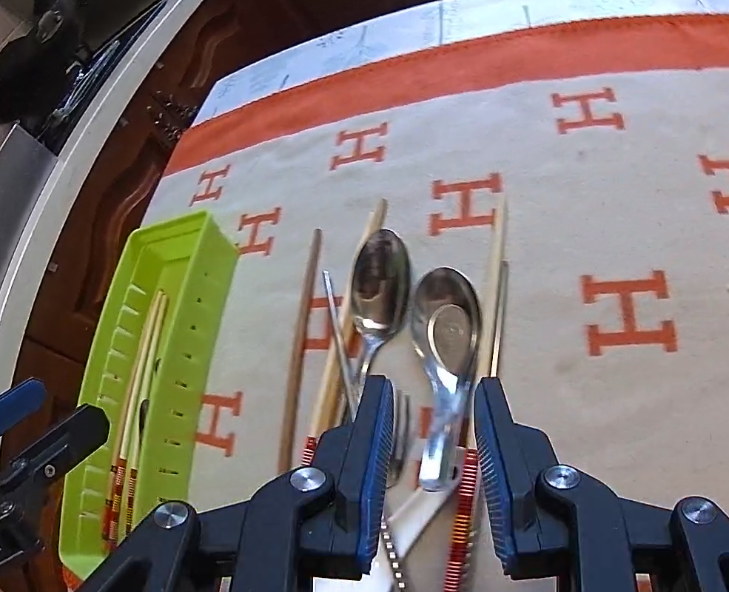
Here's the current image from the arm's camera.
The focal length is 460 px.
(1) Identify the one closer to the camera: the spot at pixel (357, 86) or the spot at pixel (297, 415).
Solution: the spot at pixel (297, 415)
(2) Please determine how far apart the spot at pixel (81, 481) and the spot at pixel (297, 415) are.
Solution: 21.9 cm
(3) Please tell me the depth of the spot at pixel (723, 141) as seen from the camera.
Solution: 20.5 cm
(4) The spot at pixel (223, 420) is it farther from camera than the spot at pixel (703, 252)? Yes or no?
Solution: yes
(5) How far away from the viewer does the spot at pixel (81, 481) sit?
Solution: 30.5 cm
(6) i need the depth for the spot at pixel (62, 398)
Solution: 47.6 cm
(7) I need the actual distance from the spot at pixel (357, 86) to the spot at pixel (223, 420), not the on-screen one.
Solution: 30.9 cm
